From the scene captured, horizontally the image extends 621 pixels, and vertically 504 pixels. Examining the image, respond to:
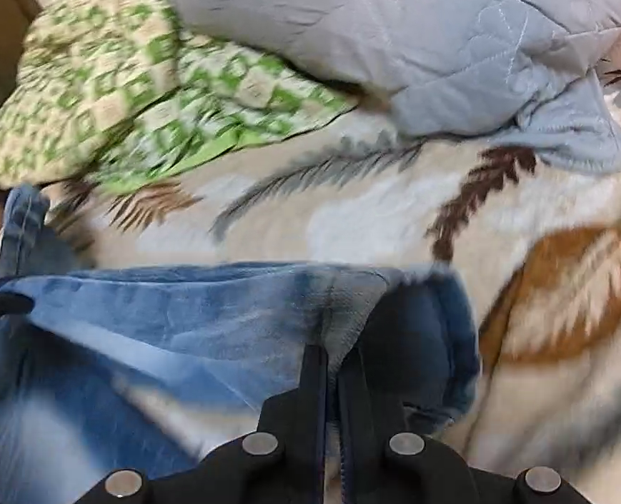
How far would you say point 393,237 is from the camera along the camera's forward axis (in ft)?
1.08

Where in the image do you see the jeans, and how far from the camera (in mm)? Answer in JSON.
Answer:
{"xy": [174, 322], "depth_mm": 153}

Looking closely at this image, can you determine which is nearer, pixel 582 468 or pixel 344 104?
pixel 582 468

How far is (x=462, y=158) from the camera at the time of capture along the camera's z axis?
1.113ft

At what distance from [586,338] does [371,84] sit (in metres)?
0.27

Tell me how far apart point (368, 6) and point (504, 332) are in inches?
10.79

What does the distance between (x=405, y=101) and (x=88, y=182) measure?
1.497 feet

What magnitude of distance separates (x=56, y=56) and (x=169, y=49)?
31.3 cm

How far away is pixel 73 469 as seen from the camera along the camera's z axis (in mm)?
267

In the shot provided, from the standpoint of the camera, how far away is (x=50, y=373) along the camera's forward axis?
0.34 m

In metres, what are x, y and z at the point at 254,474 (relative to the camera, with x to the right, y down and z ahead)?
(-0.010, 0.039, 0.069)

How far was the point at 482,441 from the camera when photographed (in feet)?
0.68

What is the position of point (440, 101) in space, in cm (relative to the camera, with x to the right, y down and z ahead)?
(10.2, -11.9, 32.2)

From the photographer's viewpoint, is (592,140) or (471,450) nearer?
(471,450)

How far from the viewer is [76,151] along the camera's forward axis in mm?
527

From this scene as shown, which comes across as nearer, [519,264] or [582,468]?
[582,468]

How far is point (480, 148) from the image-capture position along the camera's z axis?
0.34 metres

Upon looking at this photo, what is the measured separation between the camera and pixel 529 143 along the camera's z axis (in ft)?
1.05
